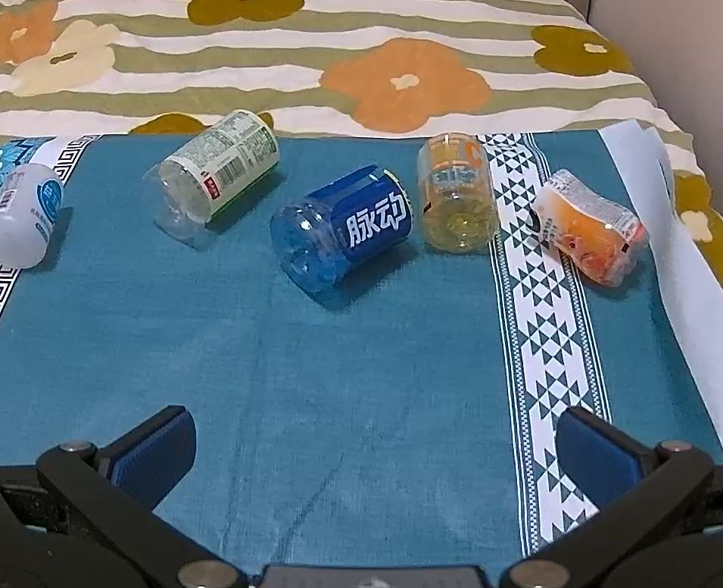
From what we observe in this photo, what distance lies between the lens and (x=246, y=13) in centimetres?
103.4

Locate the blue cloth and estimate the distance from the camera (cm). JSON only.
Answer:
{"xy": [363, 358], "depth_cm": 37.1}

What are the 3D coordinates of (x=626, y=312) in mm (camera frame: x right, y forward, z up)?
(199, 392, -15)

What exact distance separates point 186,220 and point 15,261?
151mm

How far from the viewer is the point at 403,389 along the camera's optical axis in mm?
357

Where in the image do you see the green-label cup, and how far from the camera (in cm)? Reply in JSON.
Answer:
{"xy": [219, 174], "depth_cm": 41.2}

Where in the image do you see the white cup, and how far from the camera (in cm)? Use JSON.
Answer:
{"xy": [20, 219], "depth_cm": 38.0}

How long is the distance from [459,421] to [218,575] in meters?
0.298

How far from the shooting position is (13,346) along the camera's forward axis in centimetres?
36.8

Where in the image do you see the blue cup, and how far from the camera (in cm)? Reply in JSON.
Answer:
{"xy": [344, 236], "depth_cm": 36.6}

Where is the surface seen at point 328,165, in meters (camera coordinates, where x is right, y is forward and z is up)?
(-0.030, 0.490, 0.113)

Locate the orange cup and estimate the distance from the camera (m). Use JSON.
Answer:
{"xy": [588, 227], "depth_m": 0.381}

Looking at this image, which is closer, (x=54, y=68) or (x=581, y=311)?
(x=581, y=311)

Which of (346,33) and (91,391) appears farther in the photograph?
(346,33)

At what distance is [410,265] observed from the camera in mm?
420

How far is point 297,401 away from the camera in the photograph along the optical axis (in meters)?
0.352

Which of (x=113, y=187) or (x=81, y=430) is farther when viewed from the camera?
(x=113, y=187)

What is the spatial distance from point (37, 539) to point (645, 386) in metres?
0.380

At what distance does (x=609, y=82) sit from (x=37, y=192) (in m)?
0.883

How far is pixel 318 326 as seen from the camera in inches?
15.23

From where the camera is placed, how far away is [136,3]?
3.491 feet

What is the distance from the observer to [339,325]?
387 mm

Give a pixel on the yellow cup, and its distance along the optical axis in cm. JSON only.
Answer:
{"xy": [455, 192], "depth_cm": 39.1}
